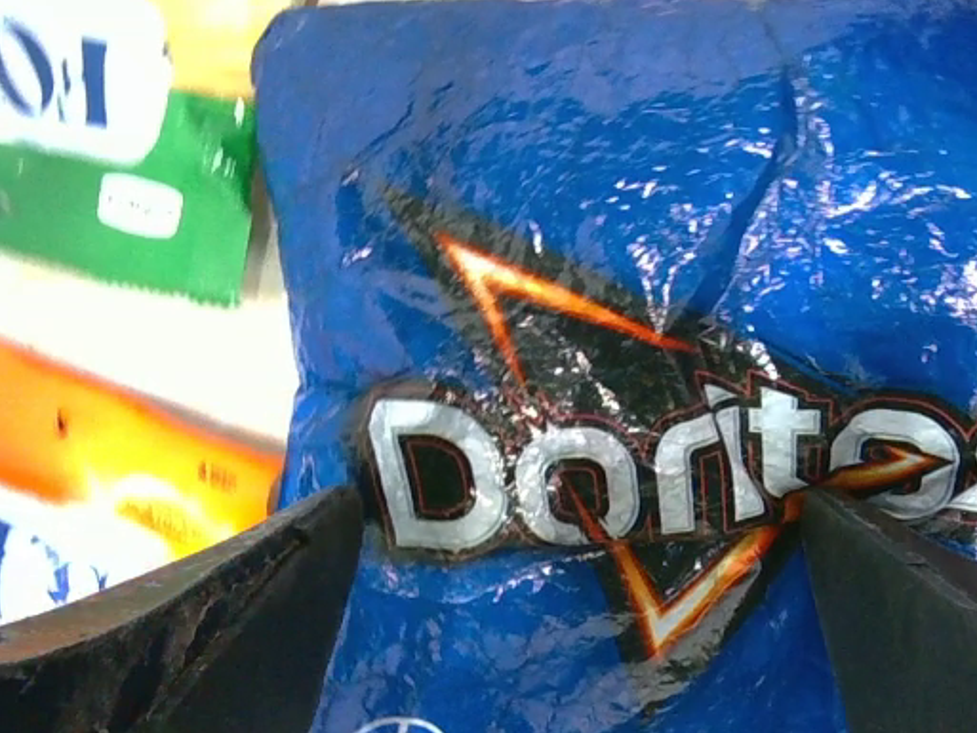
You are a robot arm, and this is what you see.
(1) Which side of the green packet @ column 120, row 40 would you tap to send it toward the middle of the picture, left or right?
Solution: left
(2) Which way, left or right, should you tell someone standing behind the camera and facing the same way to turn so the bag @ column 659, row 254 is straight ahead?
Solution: right
